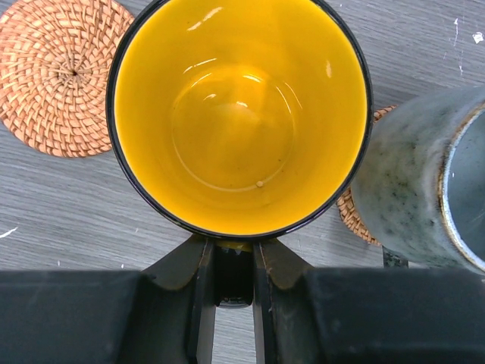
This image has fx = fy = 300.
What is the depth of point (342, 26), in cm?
9.8
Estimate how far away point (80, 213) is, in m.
0.200
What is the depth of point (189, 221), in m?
0.105
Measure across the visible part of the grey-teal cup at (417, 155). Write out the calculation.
Physical size ≈ 8.3 cm
Edge pixels: (417, 97), (417, 262)
Size in pixels = 262 − 97 = 165 px
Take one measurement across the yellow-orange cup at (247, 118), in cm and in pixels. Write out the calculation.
Physical size ≈ 8.5 cm
Edge pixels: (115, 118), (365, 118)
Size in pixels = 365 − 115 = 250 px
